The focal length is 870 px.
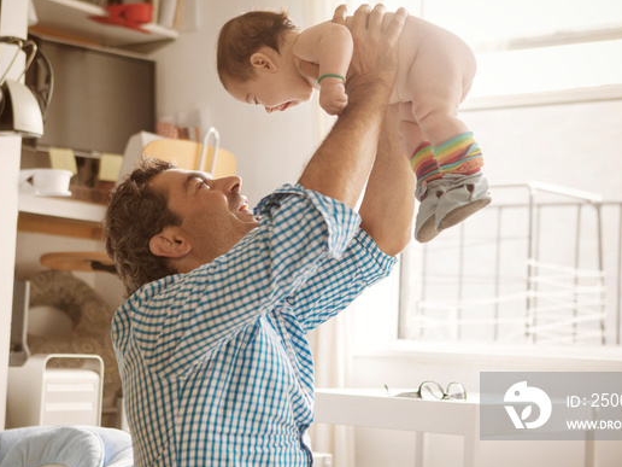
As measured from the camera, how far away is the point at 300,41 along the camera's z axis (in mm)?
1252

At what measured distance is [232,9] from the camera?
388 centimetres

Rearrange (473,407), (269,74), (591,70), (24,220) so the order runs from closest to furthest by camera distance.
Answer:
1. (269,74)
2. (473,407)
3. (591,70)
4. (24,220)

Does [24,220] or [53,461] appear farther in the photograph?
[24,220]

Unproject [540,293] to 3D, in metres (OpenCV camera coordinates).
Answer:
(0.89, 0.23, 3.40)

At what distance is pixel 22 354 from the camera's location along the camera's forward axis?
111 inches

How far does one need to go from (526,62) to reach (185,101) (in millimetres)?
1554

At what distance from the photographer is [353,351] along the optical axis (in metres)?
3.41

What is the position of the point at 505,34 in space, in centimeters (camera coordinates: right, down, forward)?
(75, -77, 337)

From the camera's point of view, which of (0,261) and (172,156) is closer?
(0,261)

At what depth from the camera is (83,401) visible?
9.29 ft

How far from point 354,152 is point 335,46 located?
16 centimetres

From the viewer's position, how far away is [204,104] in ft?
12.9

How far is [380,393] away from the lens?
2.31 m

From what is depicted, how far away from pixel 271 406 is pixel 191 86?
9.99 ft

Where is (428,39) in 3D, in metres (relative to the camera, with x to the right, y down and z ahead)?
(0.17, -0.28, 1.24)

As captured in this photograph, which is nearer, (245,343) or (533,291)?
(245,343)

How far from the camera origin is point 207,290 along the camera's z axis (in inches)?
41.3

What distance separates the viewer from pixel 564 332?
3395 millimetres

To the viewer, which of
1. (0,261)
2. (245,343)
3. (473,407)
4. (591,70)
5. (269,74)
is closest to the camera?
(245,343)

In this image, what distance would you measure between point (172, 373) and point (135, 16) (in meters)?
3.01

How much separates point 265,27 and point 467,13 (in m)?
2.17

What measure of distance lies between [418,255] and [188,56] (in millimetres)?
1422
